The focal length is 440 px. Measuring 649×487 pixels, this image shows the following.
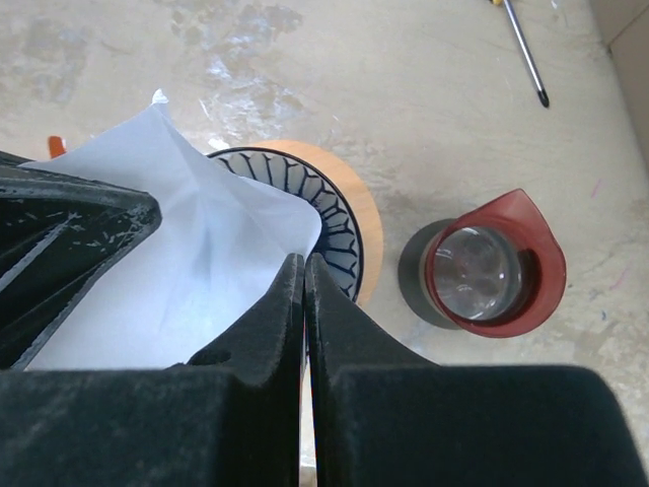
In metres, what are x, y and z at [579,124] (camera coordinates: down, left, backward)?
(-0.099, -0.211, -0.373)

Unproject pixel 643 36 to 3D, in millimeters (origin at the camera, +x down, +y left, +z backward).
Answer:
(-148, -228, -324)

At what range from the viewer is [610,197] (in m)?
0.366

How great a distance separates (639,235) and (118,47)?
49.4 cm

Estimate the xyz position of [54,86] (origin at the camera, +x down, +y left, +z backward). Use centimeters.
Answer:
(-15.5, 26.8, -42.3)

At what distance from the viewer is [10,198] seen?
9.9cm

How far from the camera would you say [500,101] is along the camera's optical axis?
38.1cm

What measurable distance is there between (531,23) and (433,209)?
0.181 m

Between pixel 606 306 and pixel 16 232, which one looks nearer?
pixel 16 232

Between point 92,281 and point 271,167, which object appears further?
point 271,167

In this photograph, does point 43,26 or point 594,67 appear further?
point 43,26

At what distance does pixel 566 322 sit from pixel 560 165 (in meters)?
0.128

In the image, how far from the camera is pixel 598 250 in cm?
36.3

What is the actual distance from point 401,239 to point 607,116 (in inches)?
7.78

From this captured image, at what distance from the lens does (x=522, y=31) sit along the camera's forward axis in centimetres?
38.4

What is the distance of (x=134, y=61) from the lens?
1.368 ft

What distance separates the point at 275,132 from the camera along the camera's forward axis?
0.398m

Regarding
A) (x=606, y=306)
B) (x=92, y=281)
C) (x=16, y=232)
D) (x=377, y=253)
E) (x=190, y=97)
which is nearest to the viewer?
(x=16, y=232)

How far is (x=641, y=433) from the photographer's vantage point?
0.348 m

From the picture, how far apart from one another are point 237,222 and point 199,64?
310mm

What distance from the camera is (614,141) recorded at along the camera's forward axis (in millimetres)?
370

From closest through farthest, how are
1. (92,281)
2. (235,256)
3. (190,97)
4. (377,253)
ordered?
1. (92,281)
2. (235,256)
3. (377,253)
4. (190,97)

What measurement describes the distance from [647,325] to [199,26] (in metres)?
0.466
